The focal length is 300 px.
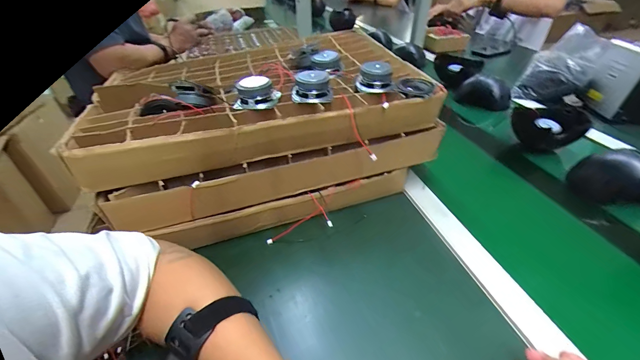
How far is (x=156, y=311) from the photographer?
0.27 meters

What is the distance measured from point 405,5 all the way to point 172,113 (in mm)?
1987

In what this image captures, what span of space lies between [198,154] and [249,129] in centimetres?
6.2

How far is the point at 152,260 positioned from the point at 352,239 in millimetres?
261

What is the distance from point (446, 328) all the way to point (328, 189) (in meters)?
0.29

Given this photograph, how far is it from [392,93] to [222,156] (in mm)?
234

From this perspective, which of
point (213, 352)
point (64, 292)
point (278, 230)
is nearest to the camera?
point (64, 292)

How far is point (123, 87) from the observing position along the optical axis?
0.37 meters

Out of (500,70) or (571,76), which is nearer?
(571,76)

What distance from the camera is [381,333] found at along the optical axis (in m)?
0.47

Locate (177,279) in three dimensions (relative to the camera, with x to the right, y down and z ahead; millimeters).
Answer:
(-137, 95, 285)

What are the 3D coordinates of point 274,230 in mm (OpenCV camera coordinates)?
(-67, 75, 438)

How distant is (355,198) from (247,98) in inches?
8.34

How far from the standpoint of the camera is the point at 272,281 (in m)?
0.44

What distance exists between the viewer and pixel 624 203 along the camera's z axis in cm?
46.7

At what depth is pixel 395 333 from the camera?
470 mm

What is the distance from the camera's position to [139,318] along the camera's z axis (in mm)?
269

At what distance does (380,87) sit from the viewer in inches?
15.71

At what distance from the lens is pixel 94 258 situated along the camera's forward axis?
9.31 inches

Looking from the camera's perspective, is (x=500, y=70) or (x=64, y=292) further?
(x=500, y=70)

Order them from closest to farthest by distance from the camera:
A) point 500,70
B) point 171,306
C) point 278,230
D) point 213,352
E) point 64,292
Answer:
point 64,292, point 213,352, point 171,306, point 278,230, point 500,70

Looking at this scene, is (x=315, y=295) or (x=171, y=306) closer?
(x=171, y=306)

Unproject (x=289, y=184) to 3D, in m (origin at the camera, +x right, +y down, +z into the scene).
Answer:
(-0.041, 0.006, 0.396)
